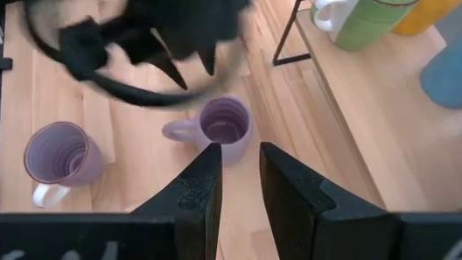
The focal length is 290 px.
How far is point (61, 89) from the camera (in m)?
0.535
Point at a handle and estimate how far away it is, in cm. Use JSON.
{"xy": [42, 202], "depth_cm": 37.9}
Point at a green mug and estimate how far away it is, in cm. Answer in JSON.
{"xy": [373, 13], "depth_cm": 31.9}
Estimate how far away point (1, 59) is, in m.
0.553
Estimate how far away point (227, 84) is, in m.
0.541
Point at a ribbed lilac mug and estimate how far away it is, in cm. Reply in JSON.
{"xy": [64, 162], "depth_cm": 45.1}
